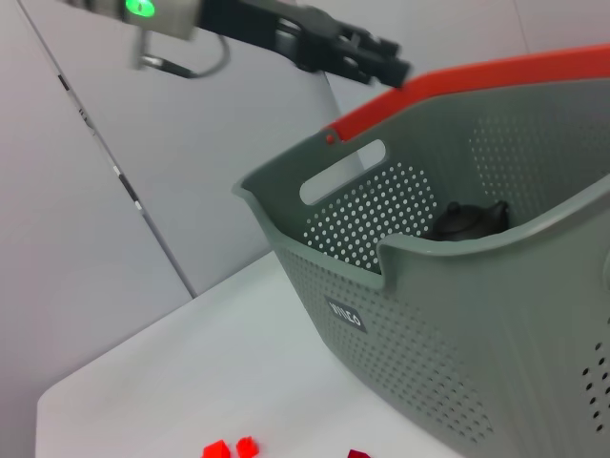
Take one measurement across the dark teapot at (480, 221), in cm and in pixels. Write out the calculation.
Actual size ≈ 7.5 cm
Opposite edges: (435, 221), (508, 221)
Size in pixels = 508 - 435 = 73 px
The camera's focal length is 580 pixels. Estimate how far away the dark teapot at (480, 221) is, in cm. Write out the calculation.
Depth = focal length · actual size / size in pixels = 580 · 7.5 / 73 = 59.6 cm
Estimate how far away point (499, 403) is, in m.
0.311
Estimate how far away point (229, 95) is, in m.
0.811
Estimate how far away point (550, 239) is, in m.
0.254
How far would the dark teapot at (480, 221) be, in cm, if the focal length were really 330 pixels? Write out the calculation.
Depth = focal length · actual size / size in pixels = 330 · 7.5 / 73 = 33.9 cm
